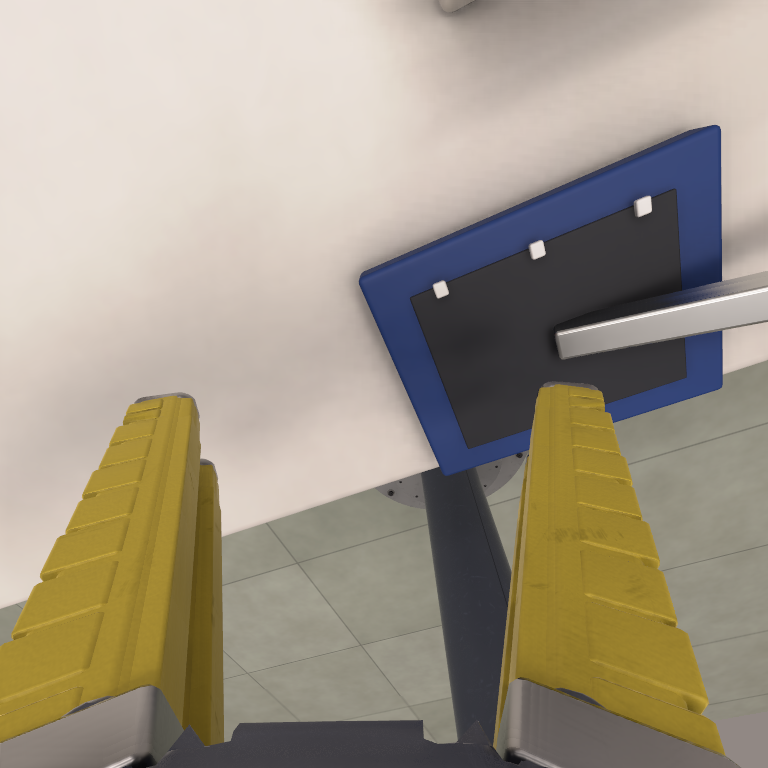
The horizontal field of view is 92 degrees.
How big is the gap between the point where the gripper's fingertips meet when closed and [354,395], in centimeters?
7.9

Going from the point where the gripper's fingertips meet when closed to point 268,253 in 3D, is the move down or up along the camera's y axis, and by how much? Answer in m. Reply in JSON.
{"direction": "up", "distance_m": 0.085}

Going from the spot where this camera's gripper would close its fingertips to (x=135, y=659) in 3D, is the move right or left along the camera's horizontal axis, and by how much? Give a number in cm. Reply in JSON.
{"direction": "left", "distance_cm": 3.1}

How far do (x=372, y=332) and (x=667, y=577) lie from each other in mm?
1893

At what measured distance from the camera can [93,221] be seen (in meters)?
0.179

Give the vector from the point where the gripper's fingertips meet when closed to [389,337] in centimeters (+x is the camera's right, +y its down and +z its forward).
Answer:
(0.9, -4.3, 4.1)

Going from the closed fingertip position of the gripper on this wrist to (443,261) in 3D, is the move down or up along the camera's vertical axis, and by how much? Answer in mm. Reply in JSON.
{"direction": "up", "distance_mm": 76}

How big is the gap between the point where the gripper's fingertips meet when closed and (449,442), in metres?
0.084

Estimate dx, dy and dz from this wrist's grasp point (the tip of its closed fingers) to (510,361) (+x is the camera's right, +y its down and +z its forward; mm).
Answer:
(71, -31, 45)

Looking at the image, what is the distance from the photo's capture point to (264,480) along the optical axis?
251 millimetres

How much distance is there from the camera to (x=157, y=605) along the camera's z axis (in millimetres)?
64

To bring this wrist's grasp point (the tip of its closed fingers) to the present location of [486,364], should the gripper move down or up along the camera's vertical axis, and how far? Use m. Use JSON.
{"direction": "up", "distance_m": 0.030}

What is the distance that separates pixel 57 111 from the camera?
159mm

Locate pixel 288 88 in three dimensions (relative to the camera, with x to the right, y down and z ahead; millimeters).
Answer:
(-40, -124, 156)

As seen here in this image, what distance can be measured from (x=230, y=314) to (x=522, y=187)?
0.521 ft

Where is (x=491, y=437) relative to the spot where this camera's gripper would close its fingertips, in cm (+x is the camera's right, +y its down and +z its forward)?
(6.7, 1.1, 6.7)

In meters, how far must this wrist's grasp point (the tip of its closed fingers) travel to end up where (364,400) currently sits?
0.079

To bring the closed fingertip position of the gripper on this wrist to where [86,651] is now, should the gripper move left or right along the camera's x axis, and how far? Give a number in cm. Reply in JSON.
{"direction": "left", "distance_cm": 3.9}

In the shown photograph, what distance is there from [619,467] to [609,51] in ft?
0.560

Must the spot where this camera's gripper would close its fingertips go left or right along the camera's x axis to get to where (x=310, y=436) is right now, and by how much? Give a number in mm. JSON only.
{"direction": "left", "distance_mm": 40}
